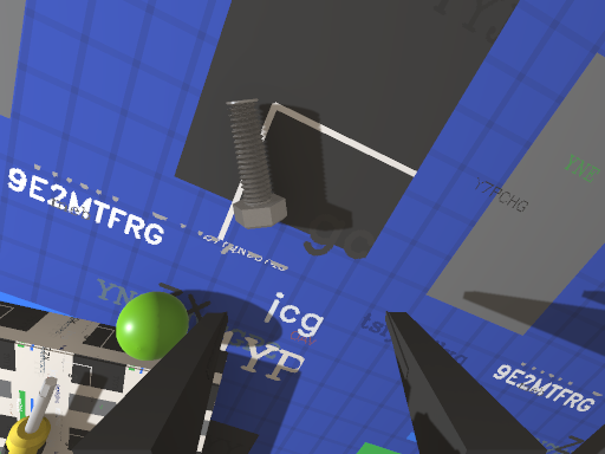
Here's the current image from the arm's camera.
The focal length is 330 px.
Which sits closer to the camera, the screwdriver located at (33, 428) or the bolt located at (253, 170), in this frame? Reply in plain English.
The bolt.
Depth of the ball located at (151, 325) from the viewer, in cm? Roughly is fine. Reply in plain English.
Close to 18 cm.
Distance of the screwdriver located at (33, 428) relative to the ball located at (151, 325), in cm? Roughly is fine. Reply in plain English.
I get 11 cm.
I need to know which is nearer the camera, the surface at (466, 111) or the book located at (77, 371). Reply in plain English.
That's the surface at (466, 111).
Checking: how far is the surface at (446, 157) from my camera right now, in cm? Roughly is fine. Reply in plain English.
About 18 cm.
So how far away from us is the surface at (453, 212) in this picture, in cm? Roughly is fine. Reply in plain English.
The depth is 20 cm.
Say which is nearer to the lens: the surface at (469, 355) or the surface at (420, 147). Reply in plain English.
The surface at (420, 147).
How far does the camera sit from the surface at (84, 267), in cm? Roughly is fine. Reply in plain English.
It's about 21 cm away.
